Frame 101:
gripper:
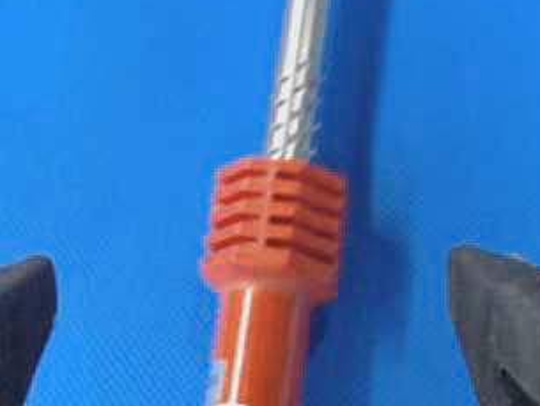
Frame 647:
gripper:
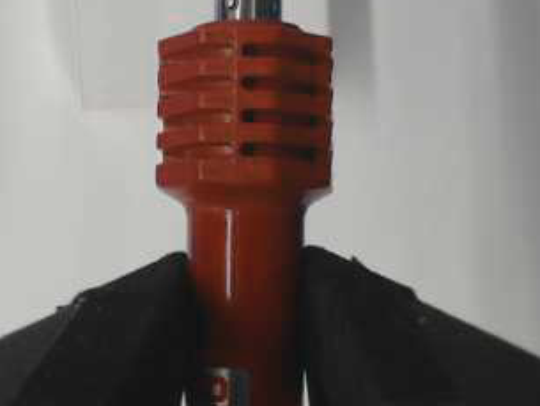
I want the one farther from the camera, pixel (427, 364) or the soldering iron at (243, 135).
the soldering iron at (243, 135)
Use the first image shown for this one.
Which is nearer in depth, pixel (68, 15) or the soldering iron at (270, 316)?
the soldering iron at (270, 316)
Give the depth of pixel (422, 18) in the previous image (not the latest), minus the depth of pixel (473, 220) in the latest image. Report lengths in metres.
-0.042 m
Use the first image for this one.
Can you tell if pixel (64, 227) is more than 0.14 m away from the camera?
yes
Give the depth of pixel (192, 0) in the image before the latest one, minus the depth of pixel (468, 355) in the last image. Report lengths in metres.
0.162 m
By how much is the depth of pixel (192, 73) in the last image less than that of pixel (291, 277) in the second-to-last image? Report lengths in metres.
0.054 m
